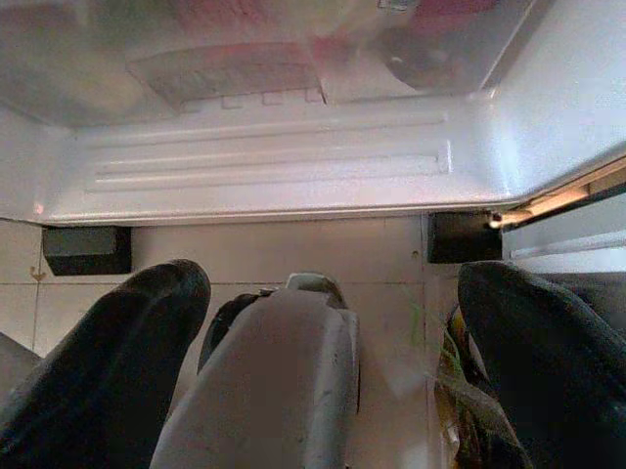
In the real scene, the surface at <546, 172> and the tiled floor at pixel <382, 245> are separated by 20 cm, point to point.
In the real scene, the surface at <75, 405> and the surface at <555, 24> are separated by 35 cm, point to point.
In the real scene, the surface at <151, 91> and the surface at <205, 33> are separated by 13 cm, point to point.
